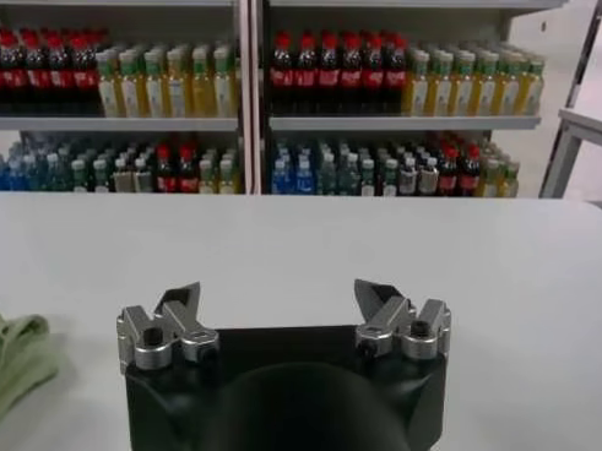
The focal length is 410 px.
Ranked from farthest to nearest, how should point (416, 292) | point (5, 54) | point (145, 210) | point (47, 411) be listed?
1. point (5, 54)
2. point (145, 210)
3. point (416, 292)
4. point (47, 411)

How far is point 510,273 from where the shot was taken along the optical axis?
395 mm

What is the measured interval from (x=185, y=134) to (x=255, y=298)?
4.259 ft

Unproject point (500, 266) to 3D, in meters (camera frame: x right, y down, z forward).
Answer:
(0.197, 0.041, 0.406)

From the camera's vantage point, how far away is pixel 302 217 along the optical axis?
487 millimetres

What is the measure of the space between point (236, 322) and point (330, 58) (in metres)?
1.125

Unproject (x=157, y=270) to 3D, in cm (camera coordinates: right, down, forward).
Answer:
(-13.6, 4.2, 38.0)

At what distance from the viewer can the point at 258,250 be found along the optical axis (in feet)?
1.366

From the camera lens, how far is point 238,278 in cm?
37.3

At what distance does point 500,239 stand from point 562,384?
0.677 ft

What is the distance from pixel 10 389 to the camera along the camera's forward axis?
9.57 inches

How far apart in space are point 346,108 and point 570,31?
0.843 meters

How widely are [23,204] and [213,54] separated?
0.910m

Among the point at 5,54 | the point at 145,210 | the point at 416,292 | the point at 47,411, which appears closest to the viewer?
the point at 47,411

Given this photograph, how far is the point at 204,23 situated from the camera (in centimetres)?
147.7

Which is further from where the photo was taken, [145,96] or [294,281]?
[145,96]

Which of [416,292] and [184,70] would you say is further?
[184,70]

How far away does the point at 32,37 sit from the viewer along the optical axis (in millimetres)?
1249

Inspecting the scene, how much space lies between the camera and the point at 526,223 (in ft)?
1.616

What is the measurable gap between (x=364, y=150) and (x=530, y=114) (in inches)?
21.47

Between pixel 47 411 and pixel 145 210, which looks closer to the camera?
pixel 47 411

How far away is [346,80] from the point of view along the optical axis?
1.285 meters

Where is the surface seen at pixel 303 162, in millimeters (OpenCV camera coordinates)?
(8, -215, 1395)
